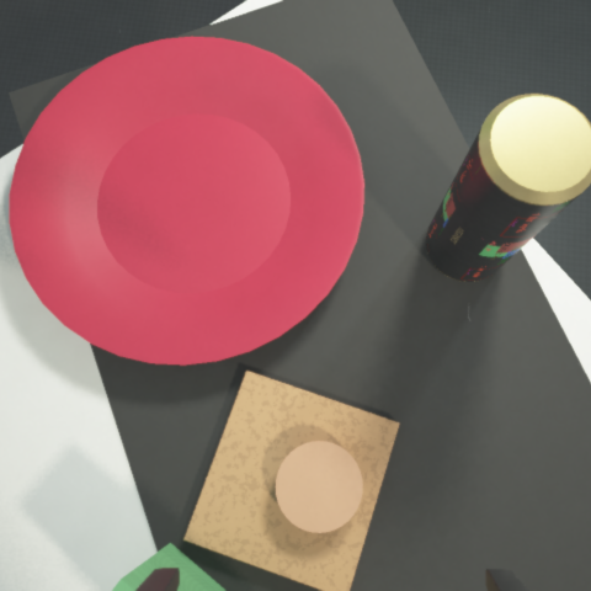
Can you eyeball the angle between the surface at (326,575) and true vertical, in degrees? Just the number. 90
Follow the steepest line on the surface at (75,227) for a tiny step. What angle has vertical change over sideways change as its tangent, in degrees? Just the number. 20
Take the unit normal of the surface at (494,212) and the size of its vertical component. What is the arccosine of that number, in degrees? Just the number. 90
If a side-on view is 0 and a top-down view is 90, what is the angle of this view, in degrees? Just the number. 76
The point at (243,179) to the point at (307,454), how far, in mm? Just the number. 182
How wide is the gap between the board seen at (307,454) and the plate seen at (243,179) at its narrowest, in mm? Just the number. 15
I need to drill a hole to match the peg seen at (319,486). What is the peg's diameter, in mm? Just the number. 48
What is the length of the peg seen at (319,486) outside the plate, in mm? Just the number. 14
